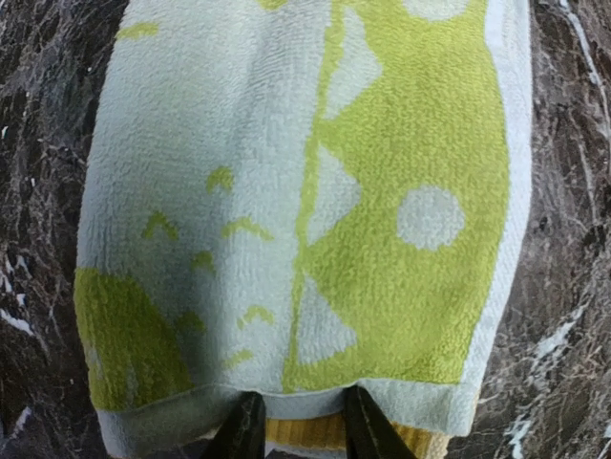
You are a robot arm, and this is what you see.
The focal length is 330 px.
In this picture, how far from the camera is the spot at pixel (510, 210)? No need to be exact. 3 inches.
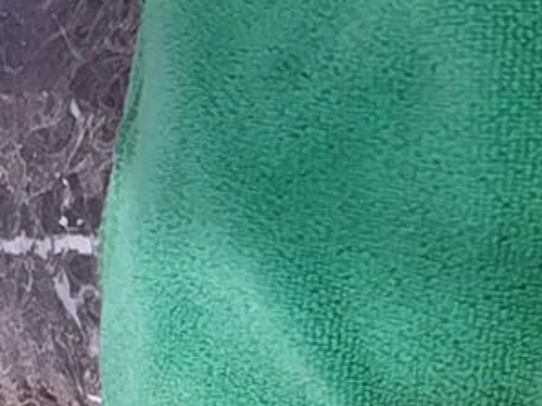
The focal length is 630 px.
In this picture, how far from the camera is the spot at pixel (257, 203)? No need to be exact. 4 inches.
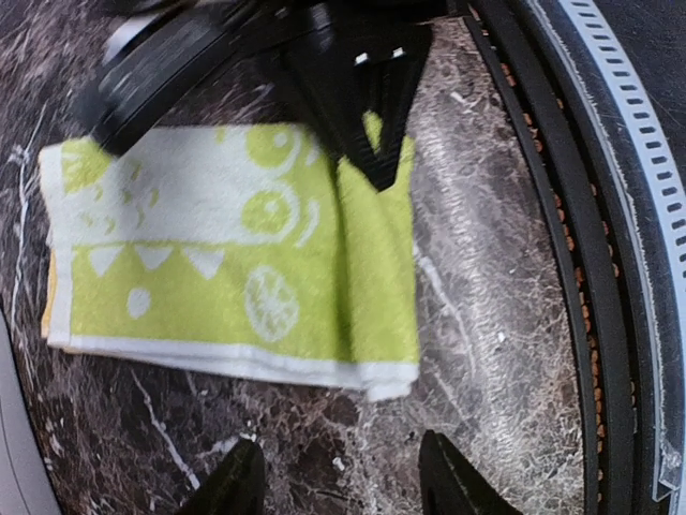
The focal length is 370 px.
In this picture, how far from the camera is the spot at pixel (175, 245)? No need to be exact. 7 inches.
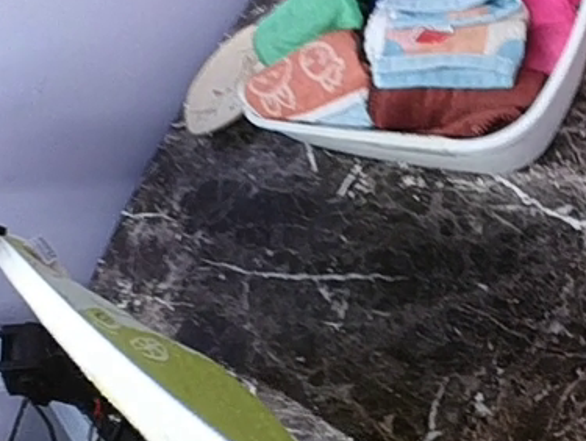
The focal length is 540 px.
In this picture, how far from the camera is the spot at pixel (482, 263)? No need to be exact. 16 inches.
